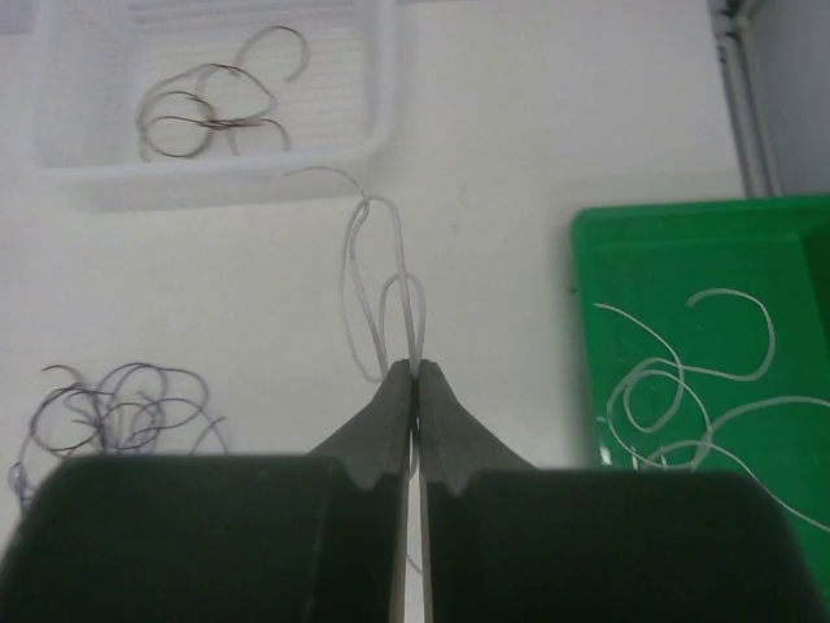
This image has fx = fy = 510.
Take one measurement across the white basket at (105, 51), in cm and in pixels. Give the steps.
Real span ≈ 34.5 cm
Edge pixels: (31, 104), (393, 104)
Span in the image = 393 - 31 = 362 px
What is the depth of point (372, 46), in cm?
61.9
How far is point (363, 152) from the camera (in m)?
0.468
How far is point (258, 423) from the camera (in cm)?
50.2
